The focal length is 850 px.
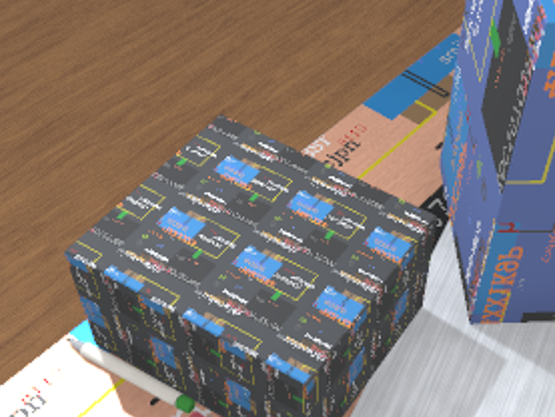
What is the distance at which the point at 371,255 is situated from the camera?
1.528ft

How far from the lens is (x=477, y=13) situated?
0.507 meters

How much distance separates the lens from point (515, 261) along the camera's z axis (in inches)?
19.35

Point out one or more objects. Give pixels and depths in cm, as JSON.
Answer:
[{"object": "box", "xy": [255, 281], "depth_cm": 45.5}, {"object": "pen", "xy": [133, 375], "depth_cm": 51.2}]

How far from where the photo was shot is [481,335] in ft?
1.744

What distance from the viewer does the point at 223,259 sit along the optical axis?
0.466 metres

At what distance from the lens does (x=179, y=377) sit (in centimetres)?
49.5

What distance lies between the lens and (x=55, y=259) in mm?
1751

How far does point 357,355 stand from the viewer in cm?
46.5
